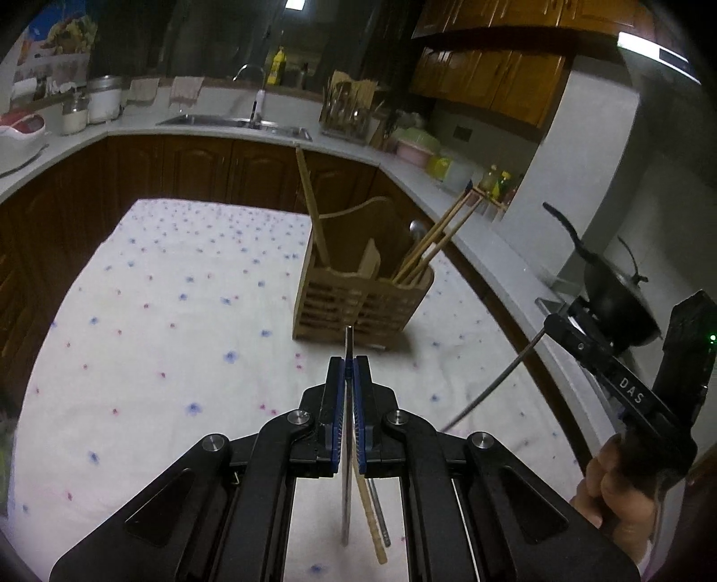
1. What is the direct line distance between pixel column 120, row 320 and pixel column 354, row 96 in inches? Number only.
63
2. What is the direct line distance between pixel column 124, row 288 and pixel column 279, row 232 in inches? Number only.
13
3. What is the direct line distance between pixel column 301, row 89 and pixel column 345, row 317 in inches? Number only.
67
4. Tell me: pixel column 345, row 317 or pixel column 279, row 232, which is nearer the camera?
pixel column 345, row 317
5. At what distance from the camera does pixel column 120, row 320 appear in inches? Number only.
11
6. Depth reading at pixel column 354, row 96 in inches? Number only.
51
7. How far into the scene is pixel column 124, row 288, counting from the camera in inches? Number only.
12
